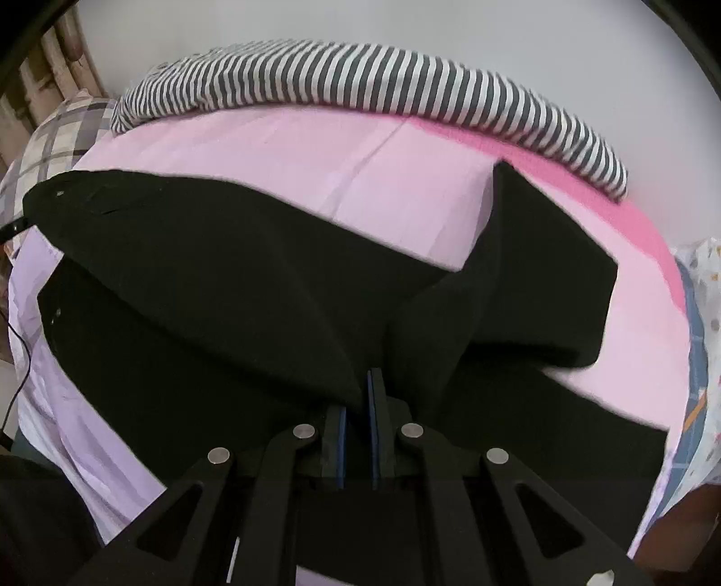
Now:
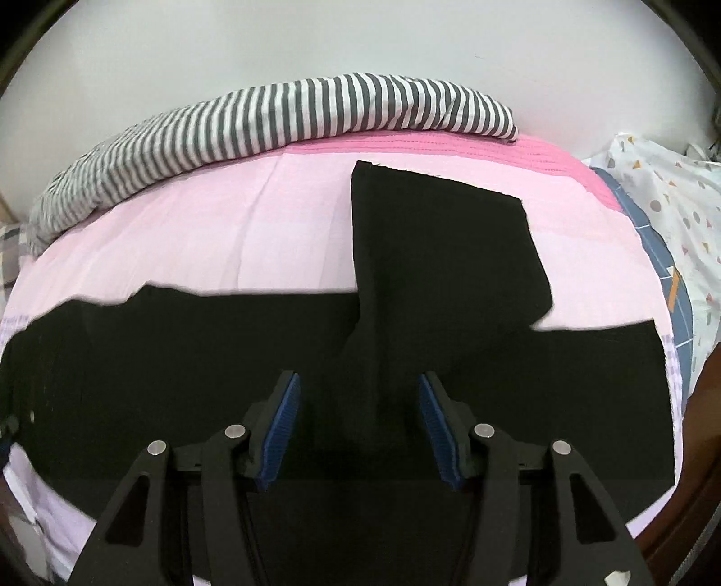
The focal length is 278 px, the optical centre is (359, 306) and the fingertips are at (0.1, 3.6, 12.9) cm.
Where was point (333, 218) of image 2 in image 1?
[444, 203]
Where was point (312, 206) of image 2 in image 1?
[423, 183]
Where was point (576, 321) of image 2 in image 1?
[608, 397]
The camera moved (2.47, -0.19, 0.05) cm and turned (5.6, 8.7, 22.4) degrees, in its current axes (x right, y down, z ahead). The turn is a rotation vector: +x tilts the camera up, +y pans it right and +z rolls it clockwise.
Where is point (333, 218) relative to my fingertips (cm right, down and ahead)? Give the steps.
Match in image 1: (444, 203)
Lens distortion: too large to triangulate
Depth by eye ≈ 24.8 cm
Right of the camera ≈ -2.4 cm
Down from the camera ≈ -8.1 cm
Offset = (right, down, depth) - fingertips = (-2.4, -8.1, 24.8) - (0.1, 3.6, 12.9) = (-2.5, -11.7, 11.9) cm
Would the fingertips close on that exact spot? no
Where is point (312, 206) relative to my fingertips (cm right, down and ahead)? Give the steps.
Match in image 1: (423, 183)
Lens distortion: too large to triangulate
Depth by eye ≈ 25.8 cm
Right of the camera ≈ -4.6 cm
Down from the camera ≈ -9.8 cm
Offset = (right, down, depth) - fingertips = (-4.6, -9.8, 25.8) - (0.1, 3.6, 12.9) = (-4.7, -13.4, 12.9) cm
Would the fingertips close on that exact spot? no
